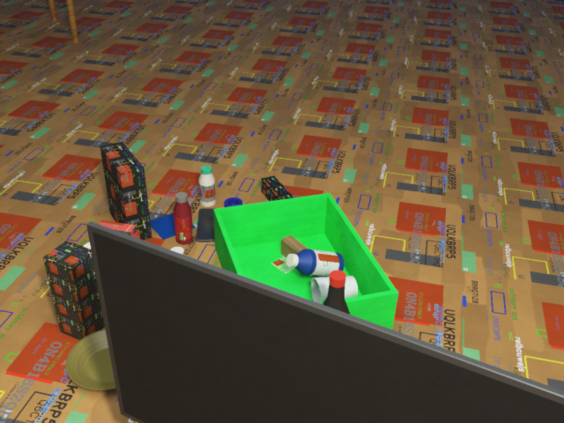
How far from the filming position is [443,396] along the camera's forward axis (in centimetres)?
63.0

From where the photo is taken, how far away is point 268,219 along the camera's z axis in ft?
5.067

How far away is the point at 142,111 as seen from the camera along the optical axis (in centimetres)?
225.1

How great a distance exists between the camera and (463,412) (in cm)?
62.7

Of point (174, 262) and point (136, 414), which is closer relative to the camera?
point (174, 262)

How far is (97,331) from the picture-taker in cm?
127.1

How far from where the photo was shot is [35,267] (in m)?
1.480

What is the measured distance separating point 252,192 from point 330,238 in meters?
0.321

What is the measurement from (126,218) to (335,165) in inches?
28.05

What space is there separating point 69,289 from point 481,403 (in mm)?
855

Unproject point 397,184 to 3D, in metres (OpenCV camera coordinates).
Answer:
(0.348, -0.081, 1.851)

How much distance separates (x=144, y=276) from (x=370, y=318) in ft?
2.051

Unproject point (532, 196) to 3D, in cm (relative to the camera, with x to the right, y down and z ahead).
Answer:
(73.7, -4.5, 181.4)

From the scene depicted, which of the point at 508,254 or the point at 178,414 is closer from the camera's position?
the point at 178,414

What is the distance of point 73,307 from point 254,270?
43.6 centimetres

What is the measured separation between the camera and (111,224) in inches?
59.48

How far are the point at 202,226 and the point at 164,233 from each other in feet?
0.327

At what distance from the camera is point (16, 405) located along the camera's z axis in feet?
3.736

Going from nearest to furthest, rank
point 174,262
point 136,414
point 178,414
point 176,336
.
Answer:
1. point 174,262
2. point 176,336
3. point 178,414
4. point 136,414

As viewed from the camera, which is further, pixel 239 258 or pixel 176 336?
pixel 239 258

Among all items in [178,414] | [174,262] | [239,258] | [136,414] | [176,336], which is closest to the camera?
[174,262]

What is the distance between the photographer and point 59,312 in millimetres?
1263

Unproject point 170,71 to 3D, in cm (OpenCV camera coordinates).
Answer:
(-46.9, -58.7, 259.5)
